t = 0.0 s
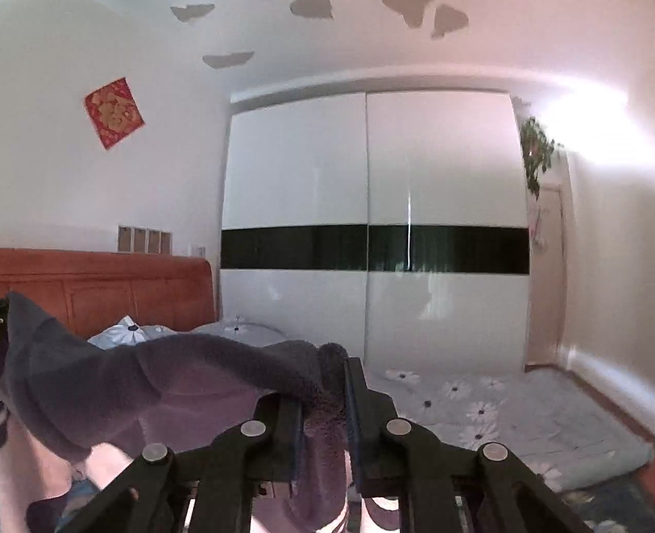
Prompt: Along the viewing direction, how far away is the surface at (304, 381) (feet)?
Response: 0.3

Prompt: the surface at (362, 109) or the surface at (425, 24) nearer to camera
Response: surface at (425, 24)

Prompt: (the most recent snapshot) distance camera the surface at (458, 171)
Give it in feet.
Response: 5.9

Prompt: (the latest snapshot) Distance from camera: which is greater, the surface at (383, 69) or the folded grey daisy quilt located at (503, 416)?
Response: surface at (383, 69)

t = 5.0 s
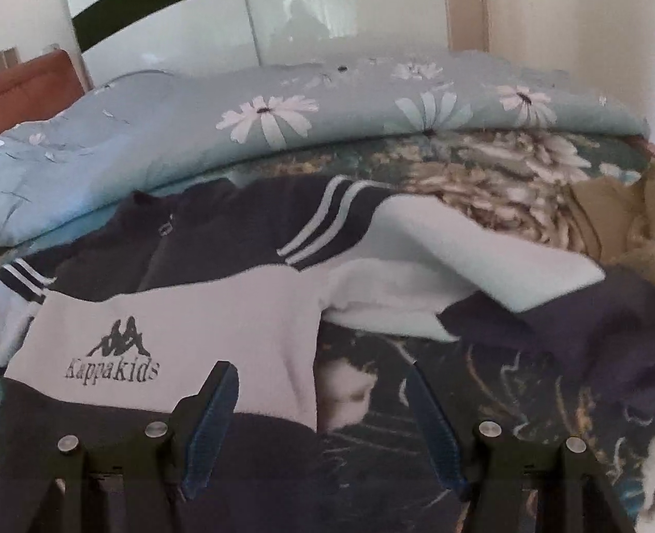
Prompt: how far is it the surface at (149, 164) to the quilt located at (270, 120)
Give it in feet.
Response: 0.8

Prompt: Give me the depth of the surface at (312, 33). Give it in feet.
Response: 4.3

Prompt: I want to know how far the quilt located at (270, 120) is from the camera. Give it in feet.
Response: 1.5

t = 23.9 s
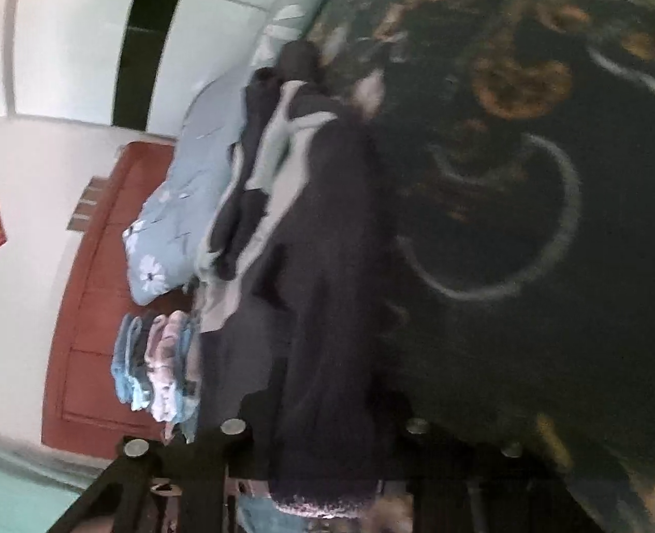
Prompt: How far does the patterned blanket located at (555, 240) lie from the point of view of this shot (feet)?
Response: 0.2

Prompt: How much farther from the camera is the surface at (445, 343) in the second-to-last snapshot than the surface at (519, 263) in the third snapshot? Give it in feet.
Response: 0.4

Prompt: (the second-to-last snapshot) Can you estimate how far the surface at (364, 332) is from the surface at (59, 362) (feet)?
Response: 1.0

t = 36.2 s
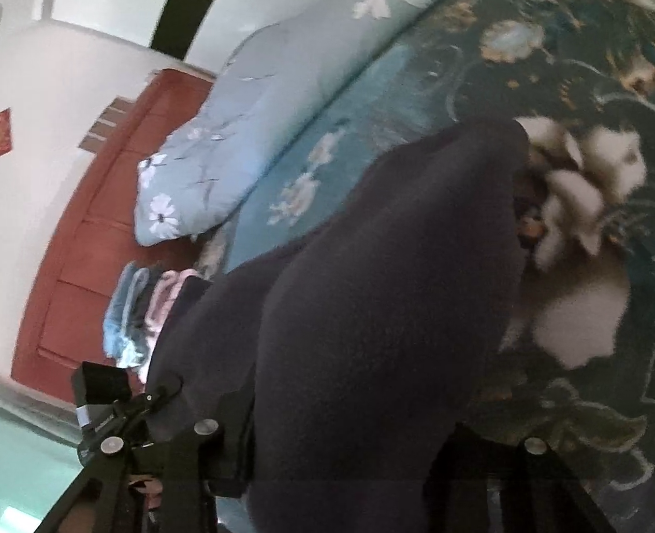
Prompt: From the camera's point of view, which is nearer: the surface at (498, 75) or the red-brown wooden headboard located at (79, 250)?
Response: surface at (498, 75)

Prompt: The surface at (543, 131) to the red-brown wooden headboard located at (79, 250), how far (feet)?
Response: 4.4

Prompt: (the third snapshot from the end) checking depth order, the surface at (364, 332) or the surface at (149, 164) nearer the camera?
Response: surface at (364, 332)

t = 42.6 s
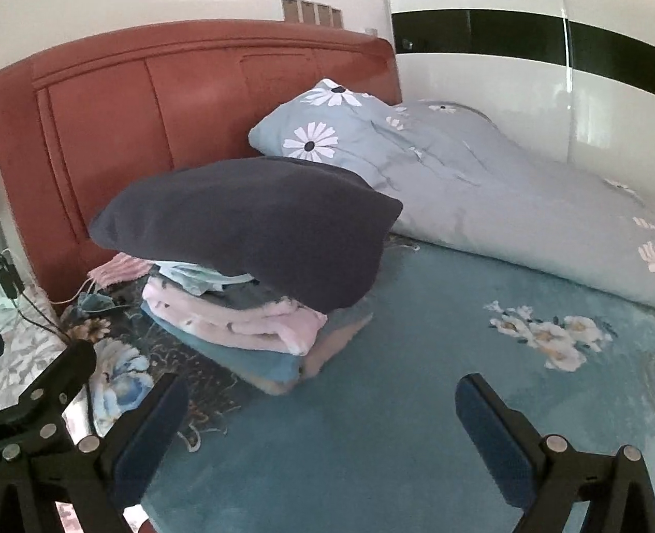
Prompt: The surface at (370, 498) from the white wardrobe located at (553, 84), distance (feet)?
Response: 6.2

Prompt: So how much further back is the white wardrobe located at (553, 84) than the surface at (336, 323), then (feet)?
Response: 2.4

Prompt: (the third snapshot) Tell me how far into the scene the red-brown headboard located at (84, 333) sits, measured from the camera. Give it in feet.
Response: 3.3

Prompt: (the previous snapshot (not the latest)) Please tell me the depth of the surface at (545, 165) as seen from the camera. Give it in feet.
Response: 0.5

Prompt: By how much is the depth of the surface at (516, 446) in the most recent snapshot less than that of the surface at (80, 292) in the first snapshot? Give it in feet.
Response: 3.1

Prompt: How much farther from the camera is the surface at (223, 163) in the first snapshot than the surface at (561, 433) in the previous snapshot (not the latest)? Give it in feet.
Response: 7.2

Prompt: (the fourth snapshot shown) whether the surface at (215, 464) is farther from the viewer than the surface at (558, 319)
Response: no

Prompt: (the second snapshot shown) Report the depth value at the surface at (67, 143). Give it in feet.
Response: 2.3

